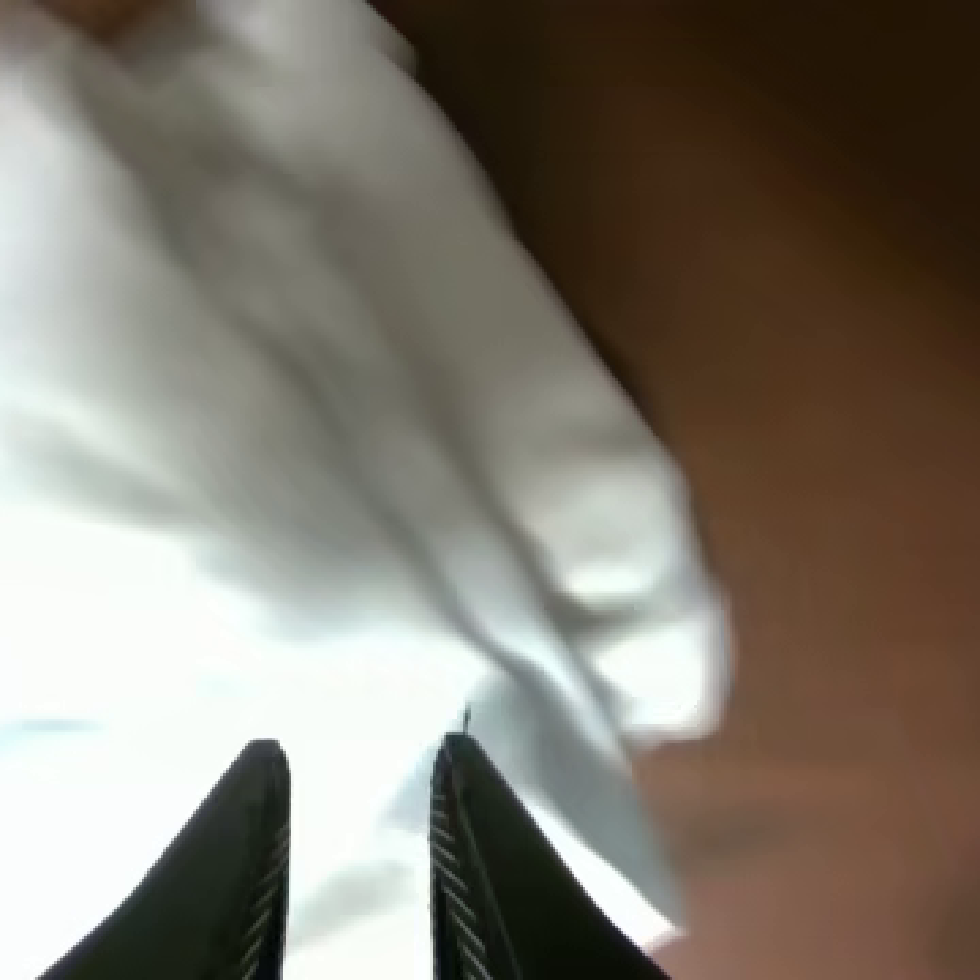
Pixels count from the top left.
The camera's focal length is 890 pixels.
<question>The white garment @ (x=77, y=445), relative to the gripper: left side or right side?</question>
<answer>That's left.</answer>
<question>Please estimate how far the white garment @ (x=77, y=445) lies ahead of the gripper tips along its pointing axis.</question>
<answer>I'd say 0.098 m.</answer>
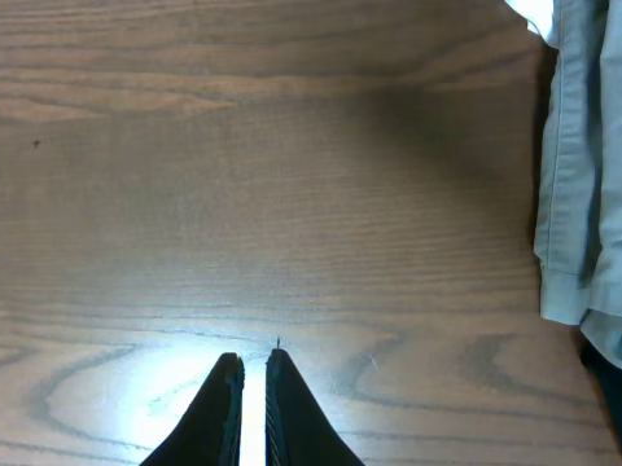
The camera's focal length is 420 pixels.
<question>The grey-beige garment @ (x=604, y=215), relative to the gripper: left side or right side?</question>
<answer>That's right.</answer>
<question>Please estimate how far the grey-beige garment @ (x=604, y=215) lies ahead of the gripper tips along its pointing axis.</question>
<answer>I'd say 0.164 m.</answer>
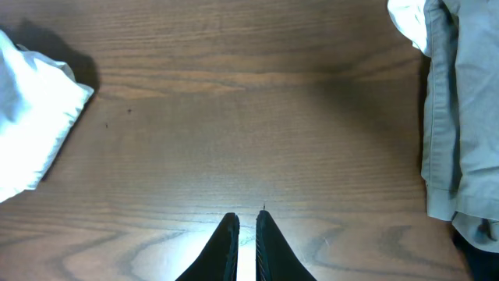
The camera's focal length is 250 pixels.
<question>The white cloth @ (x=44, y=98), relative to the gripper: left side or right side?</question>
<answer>That's left.</answer>
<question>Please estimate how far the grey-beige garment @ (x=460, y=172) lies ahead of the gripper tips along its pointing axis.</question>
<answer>I'd say 0.157 m.</answer>
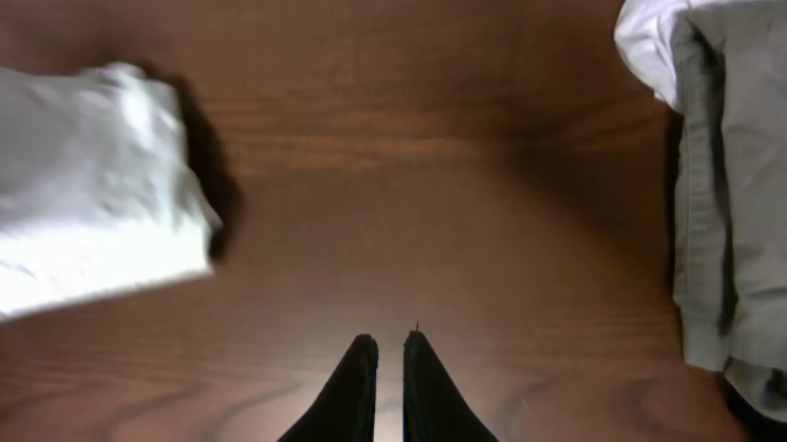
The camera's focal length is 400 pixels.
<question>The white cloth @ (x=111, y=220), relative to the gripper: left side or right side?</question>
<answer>That's left.</answer>
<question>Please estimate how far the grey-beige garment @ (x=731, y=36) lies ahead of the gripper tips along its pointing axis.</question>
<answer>I'd say 0.223 m.</answer>
